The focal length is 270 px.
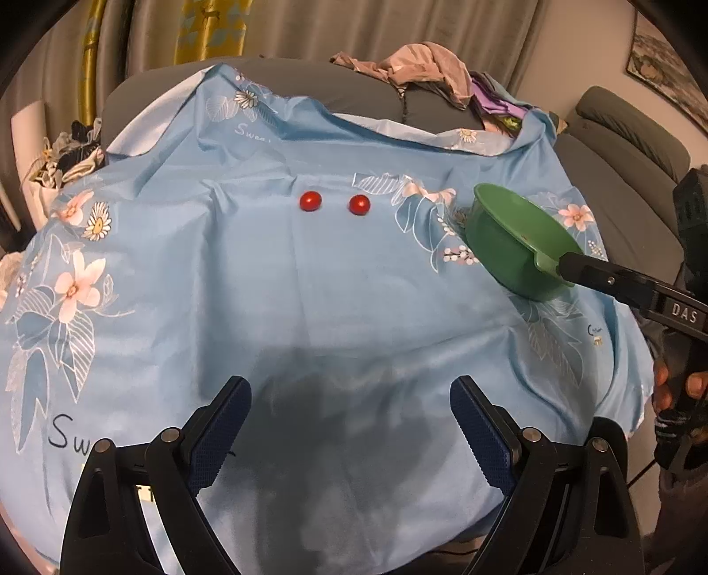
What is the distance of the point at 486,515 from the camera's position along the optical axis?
0.13 meters

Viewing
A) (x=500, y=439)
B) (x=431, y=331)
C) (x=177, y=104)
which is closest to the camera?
(x=500, y=439)

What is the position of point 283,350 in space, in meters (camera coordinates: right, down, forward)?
(-0.051, 0.035, 0.197)

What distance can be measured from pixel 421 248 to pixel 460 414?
254 mm

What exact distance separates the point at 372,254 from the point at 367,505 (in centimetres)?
24.1

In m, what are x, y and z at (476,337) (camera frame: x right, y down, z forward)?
(0.101, 0.028, 0.205)

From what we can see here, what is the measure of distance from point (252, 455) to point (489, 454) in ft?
0.43

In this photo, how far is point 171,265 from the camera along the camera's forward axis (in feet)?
0.70

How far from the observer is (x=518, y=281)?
11.32 inches

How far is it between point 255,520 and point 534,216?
52.6 cm

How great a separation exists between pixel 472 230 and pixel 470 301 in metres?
0.12

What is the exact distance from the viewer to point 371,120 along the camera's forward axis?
0.54 metres

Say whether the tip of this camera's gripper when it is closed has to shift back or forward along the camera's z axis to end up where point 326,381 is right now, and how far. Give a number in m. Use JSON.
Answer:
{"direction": "forward", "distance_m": 0.055}

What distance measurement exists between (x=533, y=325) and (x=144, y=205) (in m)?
0.48

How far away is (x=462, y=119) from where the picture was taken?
0.60m

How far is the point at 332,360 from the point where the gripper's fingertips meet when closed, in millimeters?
71

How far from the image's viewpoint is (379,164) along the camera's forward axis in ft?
1.58

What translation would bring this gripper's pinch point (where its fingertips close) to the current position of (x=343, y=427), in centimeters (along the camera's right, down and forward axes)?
(-0.6, 4.6, 3.5)

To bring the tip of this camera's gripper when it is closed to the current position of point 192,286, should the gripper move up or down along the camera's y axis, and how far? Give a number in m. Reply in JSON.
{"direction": "up", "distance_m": 0.048}

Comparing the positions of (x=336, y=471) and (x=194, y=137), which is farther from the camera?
(x=194, y=137)

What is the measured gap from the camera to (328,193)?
1.135ft

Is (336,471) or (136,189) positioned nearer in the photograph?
(336,471)

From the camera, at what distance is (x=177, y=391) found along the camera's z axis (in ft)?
0.49

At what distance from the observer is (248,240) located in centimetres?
26.9

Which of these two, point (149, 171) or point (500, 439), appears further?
point (149, 171)

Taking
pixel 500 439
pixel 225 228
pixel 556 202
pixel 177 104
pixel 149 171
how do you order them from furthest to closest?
pixel 556 202 → pixel 177 104 → pixel 149 171 → pixel 225 228 → pixel 500 439

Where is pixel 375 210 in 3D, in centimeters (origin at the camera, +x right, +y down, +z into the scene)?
(3.2, -12.9, 36.2)
